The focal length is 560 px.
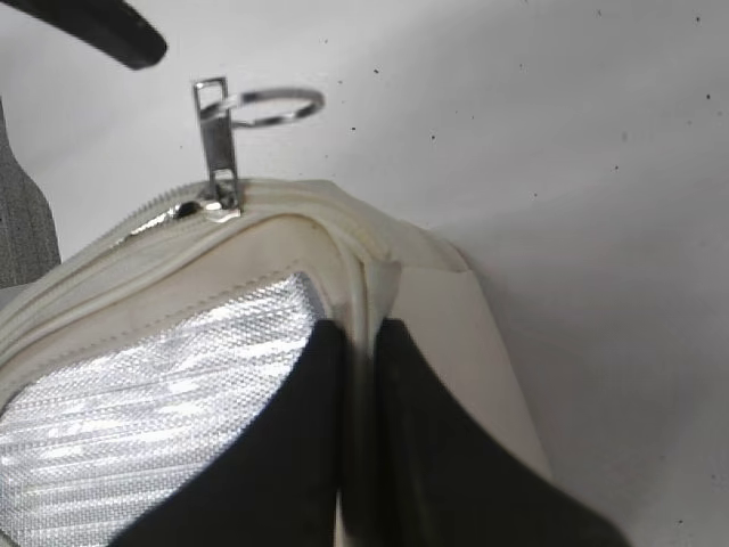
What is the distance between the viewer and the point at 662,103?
21.2cm

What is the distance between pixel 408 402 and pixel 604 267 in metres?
0.159

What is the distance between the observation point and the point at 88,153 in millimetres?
330

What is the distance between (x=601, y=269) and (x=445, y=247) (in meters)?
0.062

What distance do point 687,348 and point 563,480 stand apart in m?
0.069

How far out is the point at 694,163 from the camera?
20.7cm

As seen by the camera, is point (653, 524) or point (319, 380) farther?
point (653, 524)

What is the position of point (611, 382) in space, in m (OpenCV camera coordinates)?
(0.094, 0.050, 0.216)

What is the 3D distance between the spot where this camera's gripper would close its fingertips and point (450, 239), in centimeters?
13.2

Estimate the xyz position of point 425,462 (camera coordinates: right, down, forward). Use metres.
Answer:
(0.007, 0.026, 0.071)

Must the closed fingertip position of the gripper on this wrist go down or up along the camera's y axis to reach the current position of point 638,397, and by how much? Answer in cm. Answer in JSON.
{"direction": "down", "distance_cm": 2.9}

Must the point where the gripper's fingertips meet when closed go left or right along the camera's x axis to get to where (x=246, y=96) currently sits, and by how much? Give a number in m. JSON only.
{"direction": "left", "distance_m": 0.061}

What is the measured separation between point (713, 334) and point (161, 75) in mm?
291

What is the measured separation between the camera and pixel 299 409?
84mm

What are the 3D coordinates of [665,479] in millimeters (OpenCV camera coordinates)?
(110, 83, 207)

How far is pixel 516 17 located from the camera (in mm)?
235

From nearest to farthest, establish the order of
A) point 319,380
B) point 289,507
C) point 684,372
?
point 289,507
point 319,380
point 684,372

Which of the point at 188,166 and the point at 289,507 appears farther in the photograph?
the point at 188,166

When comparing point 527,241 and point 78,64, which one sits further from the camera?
point 78,64

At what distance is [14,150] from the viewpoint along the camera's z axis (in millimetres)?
355

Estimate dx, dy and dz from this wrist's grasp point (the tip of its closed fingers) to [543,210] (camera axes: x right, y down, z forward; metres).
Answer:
(0.073, -0.043, 0.107)

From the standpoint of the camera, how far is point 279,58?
28.1cm

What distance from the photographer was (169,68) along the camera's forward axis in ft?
1.013

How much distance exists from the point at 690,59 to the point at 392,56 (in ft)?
0.394

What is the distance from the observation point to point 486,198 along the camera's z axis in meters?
0.238

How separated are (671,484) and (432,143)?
16.3cm

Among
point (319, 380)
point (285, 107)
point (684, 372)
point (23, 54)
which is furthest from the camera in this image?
point (23, 54)
